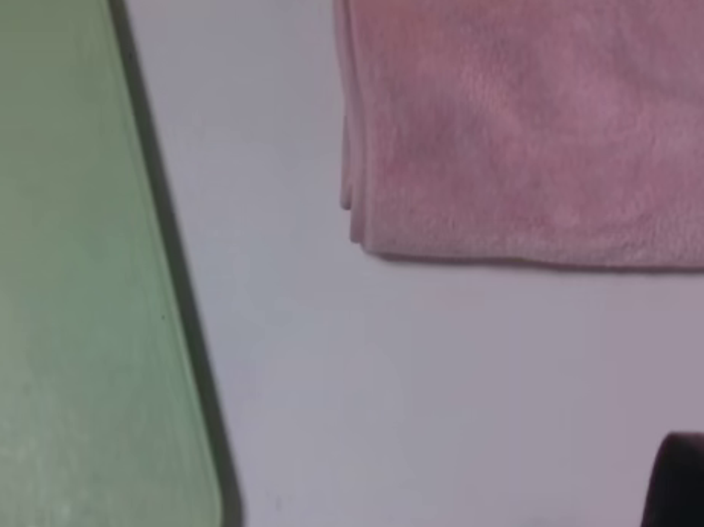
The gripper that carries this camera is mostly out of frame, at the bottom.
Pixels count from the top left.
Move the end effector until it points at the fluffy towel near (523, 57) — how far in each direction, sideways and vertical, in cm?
The lateral and vertical move bringing the gripper in line with the fluffy towel near (523, 57) is 11.3 cm right and 1.9 cm up.
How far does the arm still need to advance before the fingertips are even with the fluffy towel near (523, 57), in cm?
The fluffy towel near (523, 57) lies ahead of the gripper tips, along the gripper axis, by 26.3 cm.
